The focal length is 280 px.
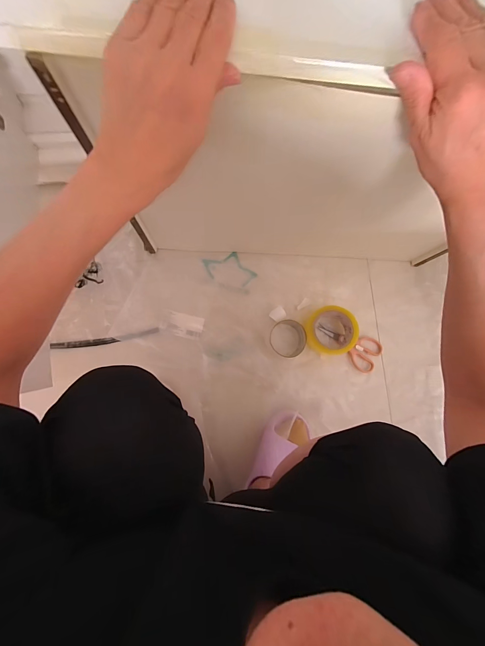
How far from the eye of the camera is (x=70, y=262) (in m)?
0.21

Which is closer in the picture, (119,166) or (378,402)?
(119,166)

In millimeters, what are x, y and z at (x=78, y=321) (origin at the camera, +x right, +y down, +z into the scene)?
(-322, -4, 542)

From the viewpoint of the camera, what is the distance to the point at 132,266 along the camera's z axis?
557 mm

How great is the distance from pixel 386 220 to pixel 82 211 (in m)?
0.59

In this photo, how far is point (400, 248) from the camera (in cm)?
61.1

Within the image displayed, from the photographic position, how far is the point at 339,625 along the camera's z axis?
0.08 meters

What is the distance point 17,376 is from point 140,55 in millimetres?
268

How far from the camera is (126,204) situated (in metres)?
0.22

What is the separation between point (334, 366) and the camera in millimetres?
592

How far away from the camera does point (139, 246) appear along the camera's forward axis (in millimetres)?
561

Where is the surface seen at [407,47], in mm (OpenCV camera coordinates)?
(127, -213, 213)

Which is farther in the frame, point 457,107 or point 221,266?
point 221,266

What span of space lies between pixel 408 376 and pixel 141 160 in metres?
0.63

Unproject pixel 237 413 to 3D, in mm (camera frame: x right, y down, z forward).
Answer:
(-10, 187, 568)

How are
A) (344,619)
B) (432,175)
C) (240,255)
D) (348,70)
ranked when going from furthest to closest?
(240,255)
(432,175)
(348,70)
(344,619)

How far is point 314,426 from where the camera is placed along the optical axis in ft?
1.86

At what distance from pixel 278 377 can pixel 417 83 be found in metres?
0.46

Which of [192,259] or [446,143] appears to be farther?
[192,259]

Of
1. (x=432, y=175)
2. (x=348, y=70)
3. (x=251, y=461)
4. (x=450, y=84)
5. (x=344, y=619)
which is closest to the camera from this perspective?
(x=344, y=619)

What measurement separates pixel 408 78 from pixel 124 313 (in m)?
0.51

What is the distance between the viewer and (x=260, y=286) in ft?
1.96

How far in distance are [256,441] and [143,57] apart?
572 mm
